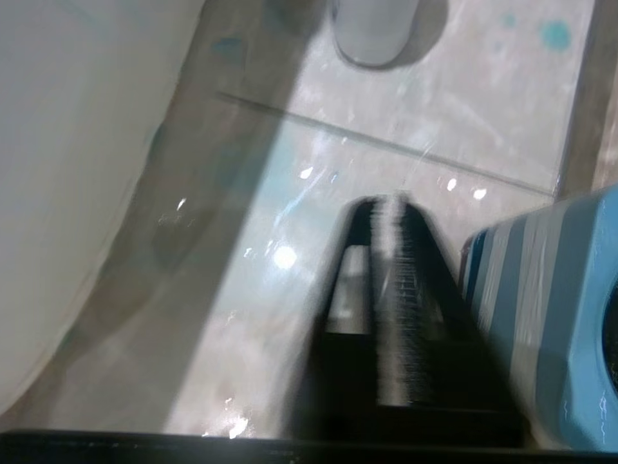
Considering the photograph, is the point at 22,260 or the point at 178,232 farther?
the point at 178,232

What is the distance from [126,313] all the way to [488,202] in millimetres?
275

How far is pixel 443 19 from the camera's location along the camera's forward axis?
0.328 meters

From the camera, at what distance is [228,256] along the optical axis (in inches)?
12.03

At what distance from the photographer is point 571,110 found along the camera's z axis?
31.7 centimetres

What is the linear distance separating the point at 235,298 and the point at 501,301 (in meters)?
0.178

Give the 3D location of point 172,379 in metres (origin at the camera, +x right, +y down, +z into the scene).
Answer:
(-0.093, 0.102, 0.296)

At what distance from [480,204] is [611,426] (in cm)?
19.6

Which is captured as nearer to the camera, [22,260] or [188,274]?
[22,260]

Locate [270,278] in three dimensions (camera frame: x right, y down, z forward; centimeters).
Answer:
(-2.7, 3.3, 30.2)

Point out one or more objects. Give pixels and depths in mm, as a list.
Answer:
- blue holder (576, 309): 145 mm

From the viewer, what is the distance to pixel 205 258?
30.6 cm

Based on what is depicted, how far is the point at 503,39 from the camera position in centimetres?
32.5

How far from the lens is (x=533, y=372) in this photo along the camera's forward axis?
160 millimetres

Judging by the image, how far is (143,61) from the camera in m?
0.258

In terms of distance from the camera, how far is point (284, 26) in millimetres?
329

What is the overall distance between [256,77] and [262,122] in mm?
36
